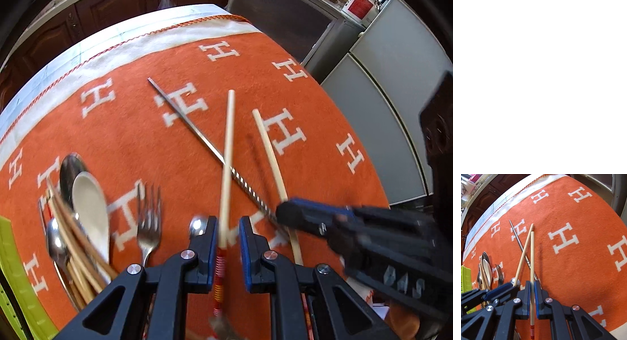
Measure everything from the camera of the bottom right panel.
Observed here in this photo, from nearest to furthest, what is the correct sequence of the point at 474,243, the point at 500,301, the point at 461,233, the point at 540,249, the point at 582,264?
the point at 500,301 < the point at 582,264 < the point at 540,249 < the point at 474,243 < the point at 461,233

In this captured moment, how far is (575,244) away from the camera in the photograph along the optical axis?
139 millimetres

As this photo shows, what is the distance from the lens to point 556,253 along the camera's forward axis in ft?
0.489

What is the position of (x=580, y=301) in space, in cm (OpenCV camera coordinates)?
(5.8, 6.6, 11.5)

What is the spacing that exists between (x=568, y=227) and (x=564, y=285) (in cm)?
9.9

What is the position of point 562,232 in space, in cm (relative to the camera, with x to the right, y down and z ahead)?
(3.4, -4.3, 15.3)

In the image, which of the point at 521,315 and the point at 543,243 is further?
the point at 543,243

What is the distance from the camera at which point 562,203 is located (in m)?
0.167

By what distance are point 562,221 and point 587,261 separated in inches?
3.40

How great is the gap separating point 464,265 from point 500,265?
359 millimetres

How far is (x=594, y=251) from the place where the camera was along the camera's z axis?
12.3 centimetres

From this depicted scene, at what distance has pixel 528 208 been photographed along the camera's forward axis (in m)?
0.205

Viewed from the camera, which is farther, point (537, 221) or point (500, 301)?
point (537, 221)

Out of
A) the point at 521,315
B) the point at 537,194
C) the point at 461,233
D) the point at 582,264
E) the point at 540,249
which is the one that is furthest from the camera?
the point at 461,233

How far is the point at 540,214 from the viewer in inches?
7.22

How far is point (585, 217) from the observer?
140 millimetres

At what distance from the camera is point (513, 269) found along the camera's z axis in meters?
0.180

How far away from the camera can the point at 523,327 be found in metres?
0.136

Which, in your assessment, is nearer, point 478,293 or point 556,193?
point 478,293

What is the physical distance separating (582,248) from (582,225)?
4.2 centimetres

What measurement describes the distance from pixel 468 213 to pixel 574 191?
964 mm

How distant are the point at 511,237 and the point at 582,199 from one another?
192 millimetres

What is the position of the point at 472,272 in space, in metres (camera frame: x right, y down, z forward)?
(-0.297, 0.064, 0.272)
